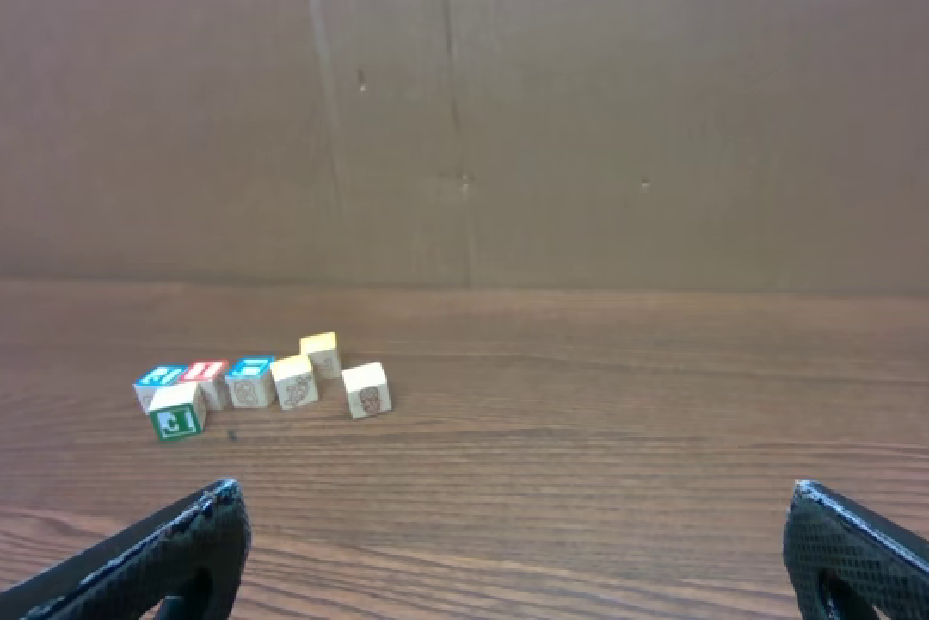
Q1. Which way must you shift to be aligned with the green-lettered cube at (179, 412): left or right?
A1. Easy: left.

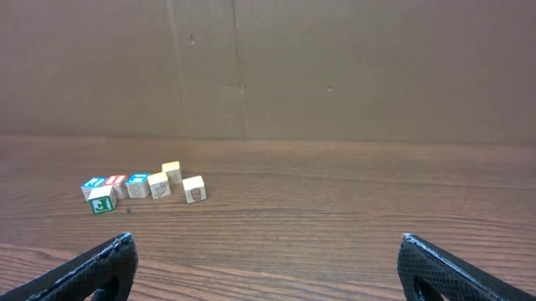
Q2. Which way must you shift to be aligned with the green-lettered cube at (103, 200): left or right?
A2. Easy: left.

